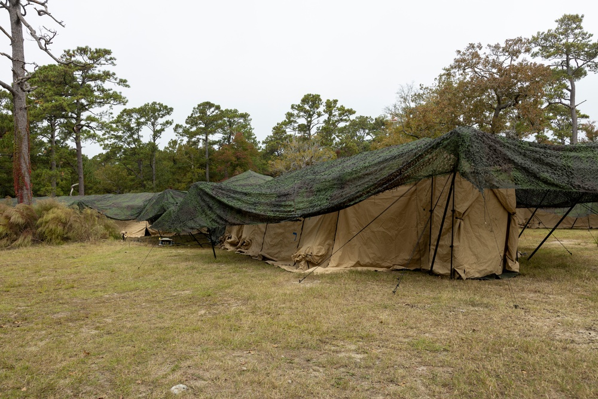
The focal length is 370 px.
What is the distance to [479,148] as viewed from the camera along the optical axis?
5.08m

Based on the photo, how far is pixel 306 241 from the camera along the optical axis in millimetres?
8125

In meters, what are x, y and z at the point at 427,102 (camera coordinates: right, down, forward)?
(8.88, -6.68, 25.59)

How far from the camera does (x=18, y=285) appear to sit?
6.42 m

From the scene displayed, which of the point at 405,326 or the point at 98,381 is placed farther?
the point at 405,326

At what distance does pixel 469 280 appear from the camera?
242 inches

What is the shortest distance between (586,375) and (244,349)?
2.81 metres

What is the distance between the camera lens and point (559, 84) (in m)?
25.7

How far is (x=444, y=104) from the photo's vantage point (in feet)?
62.2

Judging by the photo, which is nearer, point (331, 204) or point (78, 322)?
point (78, 322)

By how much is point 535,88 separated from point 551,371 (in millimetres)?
18272

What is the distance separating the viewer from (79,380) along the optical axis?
116 inches

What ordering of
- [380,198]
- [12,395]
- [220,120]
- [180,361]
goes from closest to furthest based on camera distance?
[12,395] < [180,361] < [380,198] < [220,120]

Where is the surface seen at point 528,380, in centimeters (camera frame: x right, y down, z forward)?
(174, 137, 280)

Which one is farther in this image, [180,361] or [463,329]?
[463,329]

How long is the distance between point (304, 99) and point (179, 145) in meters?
12.9

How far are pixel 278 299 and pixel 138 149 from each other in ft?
106

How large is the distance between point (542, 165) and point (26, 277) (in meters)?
9.25

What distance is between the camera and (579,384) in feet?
8.89

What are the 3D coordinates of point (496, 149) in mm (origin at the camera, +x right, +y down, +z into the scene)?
(2827, -710, 5312)

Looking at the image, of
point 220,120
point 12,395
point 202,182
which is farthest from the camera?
point 220,120

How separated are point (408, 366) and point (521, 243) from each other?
10194 millimetres

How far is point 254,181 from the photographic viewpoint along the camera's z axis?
16328mm
